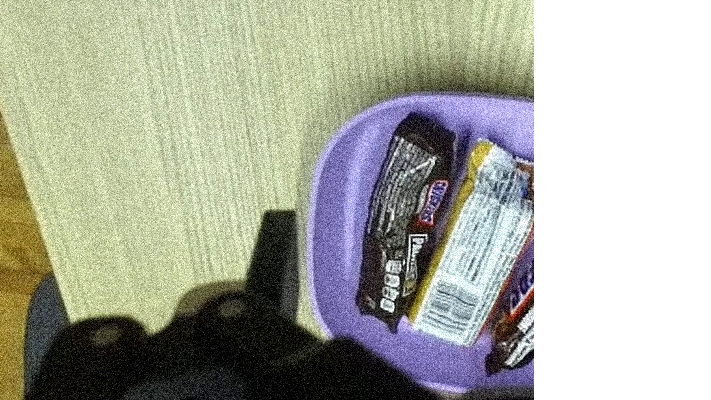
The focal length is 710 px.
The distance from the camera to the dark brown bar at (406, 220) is 373mm.
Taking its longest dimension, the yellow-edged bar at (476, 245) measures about 113mm.
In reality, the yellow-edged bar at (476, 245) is 40mm wide.
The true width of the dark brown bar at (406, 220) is 37mm.
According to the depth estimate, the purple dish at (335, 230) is 404mm from the camera.
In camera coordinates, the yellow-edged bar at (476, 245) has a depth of 370mm.
